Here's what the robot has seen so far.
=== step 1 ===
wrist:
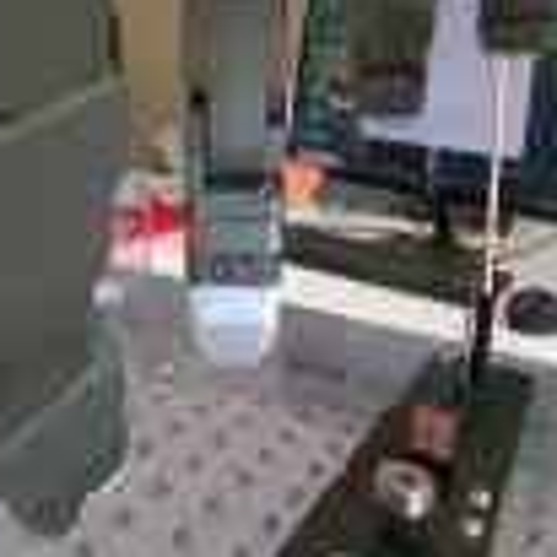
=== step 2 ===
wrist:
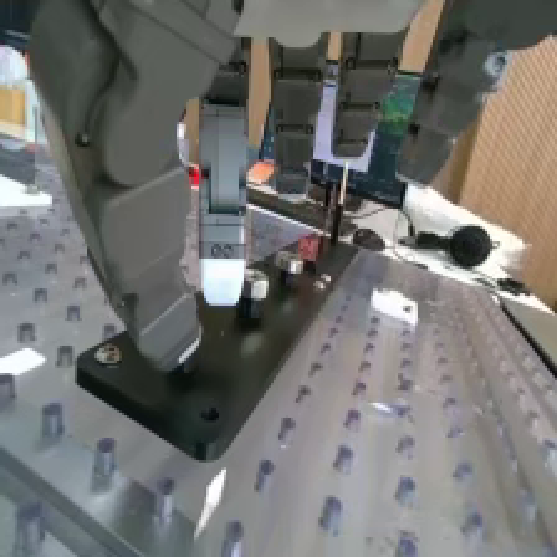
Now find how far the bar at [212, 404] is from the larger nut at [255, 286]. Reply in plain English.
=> My estimate is 8cm.
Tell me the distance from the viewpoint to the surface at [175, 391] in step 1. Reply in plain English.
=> Somewhere near 40cm.
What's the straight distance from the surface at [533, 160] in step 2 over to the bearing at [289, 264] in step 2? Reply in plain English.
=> Straight line: 265cm.
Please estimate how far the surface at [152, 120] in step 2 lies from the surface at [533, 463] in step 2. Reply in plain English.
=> It's about 20cm.
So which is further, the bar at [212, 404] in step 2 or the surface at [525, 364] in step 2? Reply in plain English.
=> The surface at [525, 364] in step 2 is the farther one.
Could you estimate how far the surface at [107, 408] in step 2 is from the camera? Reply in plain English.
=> It's roughly 13cm from the lens.
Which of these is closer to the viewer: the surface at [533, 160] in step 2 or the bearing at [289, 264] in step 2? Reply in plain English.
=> the bearing at [289, 264] in step 2
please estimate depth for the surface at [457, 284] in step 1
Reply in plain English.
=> Around 98cm.
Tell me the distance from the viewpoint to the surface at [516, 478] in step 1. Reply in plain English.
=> I'd estimate 34cm.
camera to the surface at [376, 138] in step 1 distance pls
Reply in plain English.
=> Somewhere near 123cm.
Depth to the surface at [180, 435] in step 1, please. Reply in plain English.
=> Close to 35cm.
